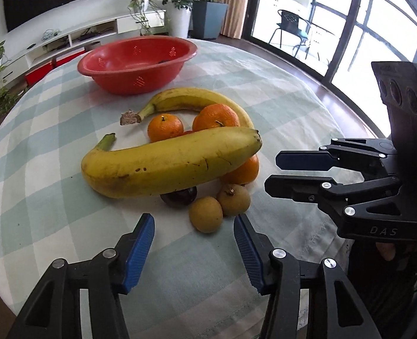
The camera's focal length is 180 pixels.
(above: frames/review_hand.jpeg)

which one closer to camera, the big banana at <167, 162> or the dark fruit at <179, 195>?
the big banana

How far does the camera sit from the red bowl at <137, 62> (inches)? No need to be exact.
12 inches

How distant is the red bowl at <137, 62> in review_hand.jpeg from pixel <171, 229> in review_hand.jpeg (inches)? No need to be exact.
13 inches

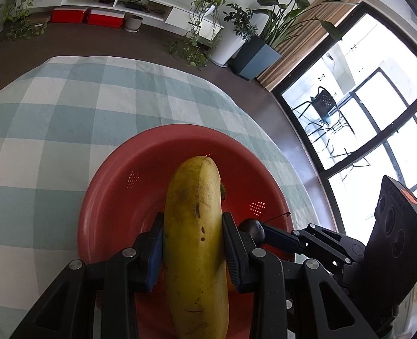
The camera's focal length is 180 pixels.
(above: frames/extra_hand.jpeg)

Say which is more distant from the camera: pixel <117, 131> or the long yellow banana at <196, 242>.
pixel <117, 131>

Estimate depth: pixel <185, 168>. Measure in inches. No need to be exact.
5 inches

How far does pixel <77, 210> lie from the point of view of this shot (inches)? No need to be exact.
5 inches

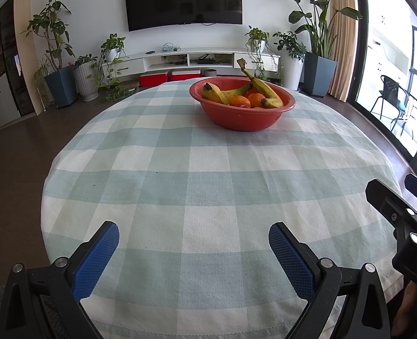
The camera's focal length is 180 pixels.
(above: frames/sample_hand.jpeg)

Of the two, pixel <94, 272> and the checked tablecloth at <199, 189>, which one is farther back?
the checked tablecloth at <199, 189>

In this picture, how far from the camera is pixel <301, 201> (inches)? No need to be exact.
7 inches

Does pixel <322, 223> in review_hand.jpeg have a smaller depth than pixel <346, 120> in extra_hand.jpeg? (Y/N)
Y

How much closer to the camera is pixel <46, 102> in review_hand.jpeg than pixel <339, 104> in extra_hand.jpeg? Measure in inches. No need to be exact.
90 inches

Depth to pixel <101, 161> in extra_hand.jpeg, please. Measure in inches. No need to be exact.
6 inches

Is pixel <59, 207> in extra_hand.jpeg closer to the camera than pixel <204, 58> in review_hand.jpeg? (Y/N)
Y

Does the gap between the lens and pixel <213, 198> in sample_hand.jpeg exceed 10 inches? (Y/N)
N

